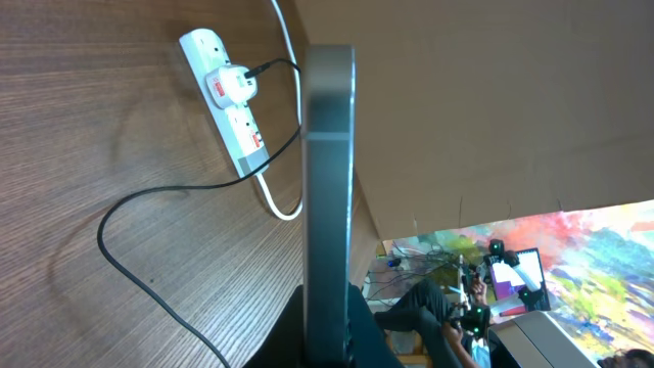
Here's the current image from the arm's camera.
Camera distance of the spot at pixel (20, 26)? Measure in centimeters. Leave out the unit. 27.4
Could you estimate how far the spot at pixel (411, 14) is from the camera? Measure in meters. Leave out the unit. 0.685
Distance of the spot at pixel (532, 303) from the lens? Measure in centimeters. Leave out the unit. 219.0
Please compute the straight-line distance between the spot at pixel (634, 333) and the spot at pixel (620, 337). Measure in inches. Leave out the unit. 3.2
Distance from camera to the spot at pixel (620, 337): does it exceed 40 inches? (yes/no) yes
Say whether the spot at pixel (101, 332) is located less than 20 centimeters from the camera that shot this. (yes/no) no
